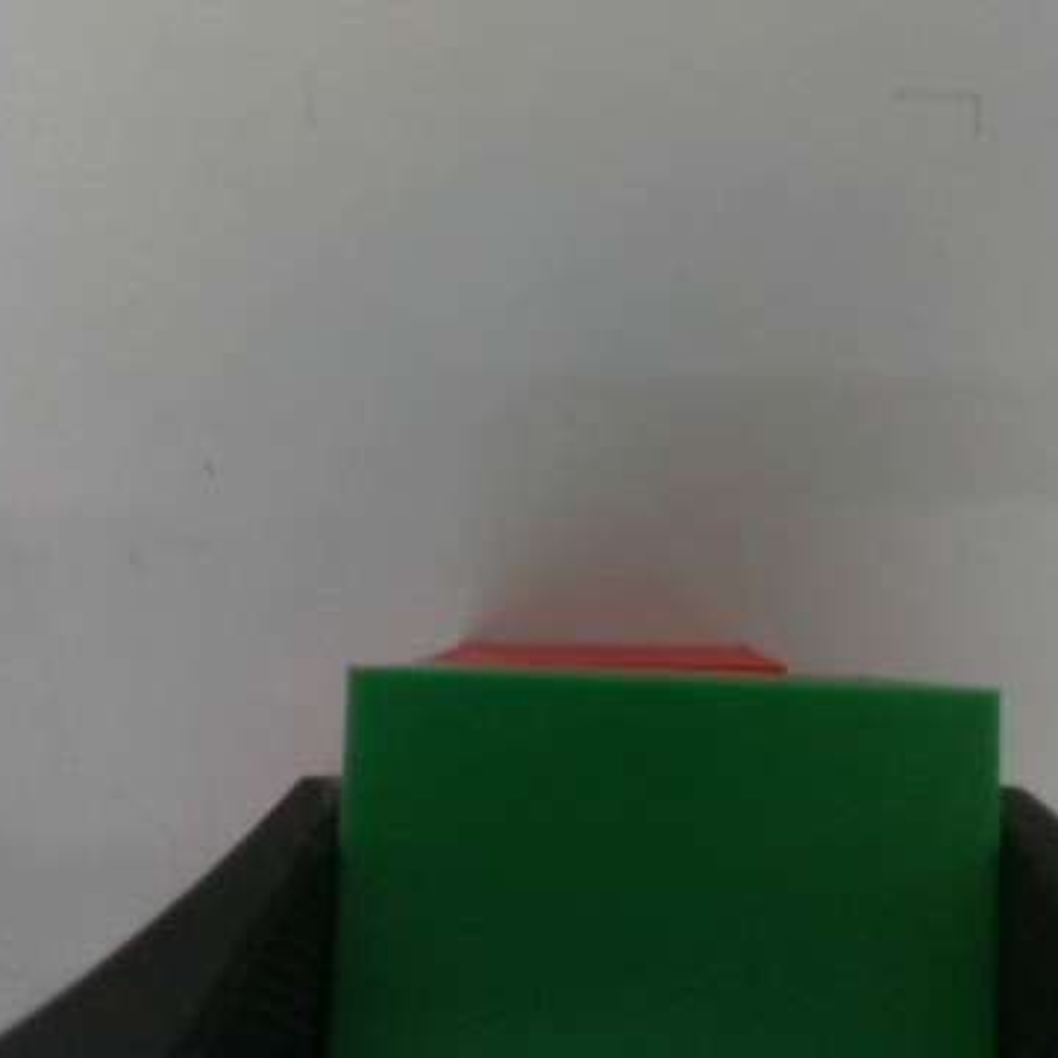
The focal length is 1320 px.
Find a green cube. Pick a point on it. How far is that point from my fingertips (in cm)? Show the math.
Where the fingertips would meet: at (638, 894), depth ≈ 11.9 cm
Green cube: at (671, 862), depth ≈ 10.0 cm
Ahead = object depth - fingertip depth = 10.0 - 11.9 = -1.9 cm
Right of the fingertips ≈ 0.1 cm
Down from the fingertips ≈ -0.7 cm
Straight-line distance = √(ahead² + right² + down²) = √((-1.9)² + 0.1² + (-0.7)²) = 2.0 cm
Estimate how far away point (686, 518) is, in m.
0.221
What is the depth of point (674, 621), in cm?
22.0
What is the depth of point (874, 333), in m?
0.223
